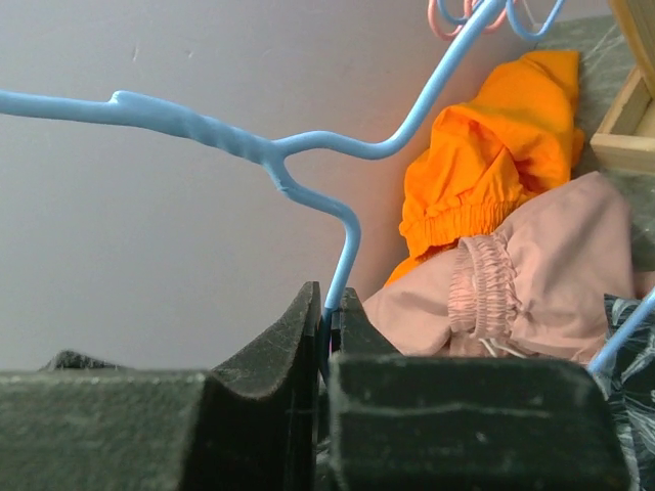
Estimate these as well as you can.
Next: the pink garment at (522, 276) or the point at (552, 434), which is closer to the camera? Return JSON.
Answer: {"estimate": "point at (552, 434)"}
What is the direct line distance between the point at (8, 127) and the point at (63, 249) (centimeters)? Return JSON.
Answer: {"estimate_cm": 11.9}
